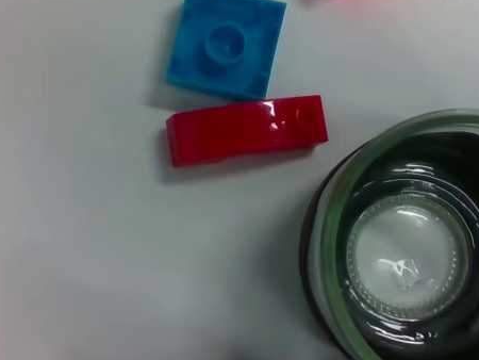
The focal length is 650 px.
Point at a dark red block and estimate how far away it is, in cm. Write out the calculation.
Location: (245, 129)
Edges: (169, 140), (325, 119)
Apparent span = √((325 - 169)² + (140 - 119)²) = 157 px
True span ≈ 5.0 cm
Depth = focal length · true span / apparent span = 650 · 5.0 / 157 = 20.7 cm
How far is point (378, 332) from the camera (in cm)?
20.1
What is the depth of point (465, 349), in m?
0.196
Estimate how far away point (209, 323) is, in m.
0.207
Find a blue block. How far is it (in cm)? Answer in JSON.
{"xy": [228, 39], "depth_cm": 20.6}
